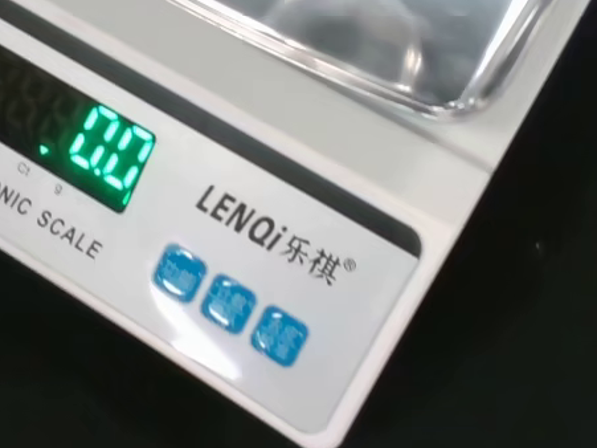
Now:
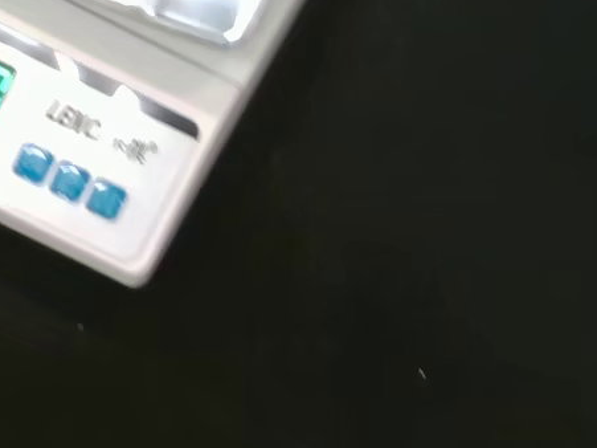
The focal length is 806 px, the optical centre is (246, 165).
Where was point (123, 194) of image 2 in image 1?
[304, 330]
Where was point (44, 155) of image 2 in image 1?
[194, 264]
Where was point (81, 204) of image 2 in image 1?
[244, 340]
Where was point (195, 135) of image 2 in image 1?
[414, 250]
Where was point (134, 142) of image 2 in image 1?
[321, 254]
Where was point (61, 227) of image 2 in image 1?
[214, 366]
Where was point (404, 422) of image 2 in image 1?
out of view
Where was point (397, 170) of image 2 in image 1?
out of view
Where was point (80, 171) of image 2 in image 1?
[242, 292]
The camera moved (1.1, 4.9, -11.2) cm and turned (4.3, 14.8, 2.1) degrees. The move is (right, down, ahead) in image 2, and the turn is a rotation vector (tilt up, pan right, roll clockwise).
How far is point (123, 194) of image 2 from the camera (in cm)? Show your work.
Match in image 1: (304, 330)
Lens distortion: small
With the camera's turn undone = (304, 330) rotated by (-4.3, -14.8, -2.1) degrees = (100, 399)
Disparity in y = 399 - 194 = 205 px
Pixels from centre = 399 - 165 = 234 px
Depth = (focal length * move down - pixels from centre * move ahead) / disparity = (806 * 4.9 - 234 * (-11.2)) / 205 = (3949.4 - (-2620.8)) / 205 = 6570.2 / 205 = 32.0 cm
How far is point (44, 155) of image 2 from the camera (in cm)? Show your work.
Match in image 1: (194, 264)
Lens distortion: small
With the camera's turn undone = (194, 264) rotated by (-4.3, -14.8, -2.1) degrees = (-21, 339)
Disparity in y = 339 - 155 = 184 px
Pixels from centre = 339 - 165 = 174 px
Depth = (focal length * move down - pixels from centre * move ahead) / disparity = (806 * 4.9 - 174 * (-11.2)) / 184 = (3949.4 - (-1948.8)) / 184 = 5898.2 / 184 = 32.1 cm
